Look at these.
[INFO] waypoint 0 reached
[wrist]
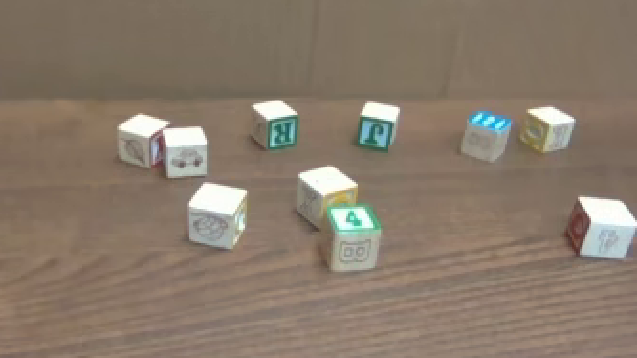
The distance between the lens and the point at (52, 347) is 31.2 cm.
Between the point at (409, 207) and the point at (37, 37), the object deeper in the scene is the point at (37, 37).
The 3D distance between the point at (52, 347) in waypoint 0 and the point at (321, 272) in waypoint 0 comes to 16.4 cm.
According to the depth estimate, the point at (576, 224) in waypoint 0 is 44.2 cm from the camera.
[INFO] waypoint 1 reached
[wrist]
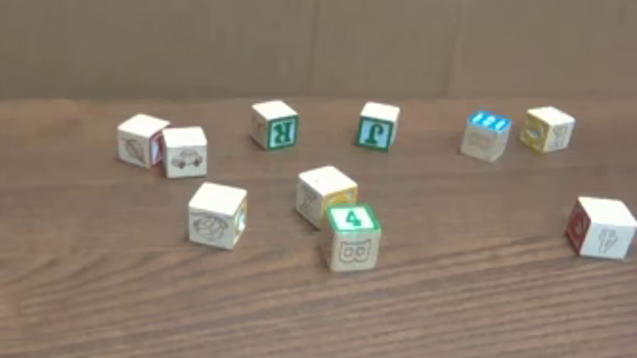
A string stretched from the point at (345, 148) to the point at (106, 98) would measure 24.3 cm.
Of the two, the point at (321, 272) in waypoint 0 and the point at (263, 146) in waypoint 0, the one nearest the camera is the point at (321, 272) in waypoint 0.
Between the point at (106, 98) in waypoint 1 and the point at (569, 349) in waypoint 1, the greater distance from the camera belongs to the point at (106, 98) in waypoint 1.
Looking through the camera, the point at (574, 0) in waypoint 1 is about 65.8 cm away.
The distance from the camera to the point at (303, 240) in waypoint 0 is 41.8 cm.
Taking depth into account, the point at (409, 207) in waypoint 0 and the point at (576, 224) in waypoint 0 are 11.3 cm apart.
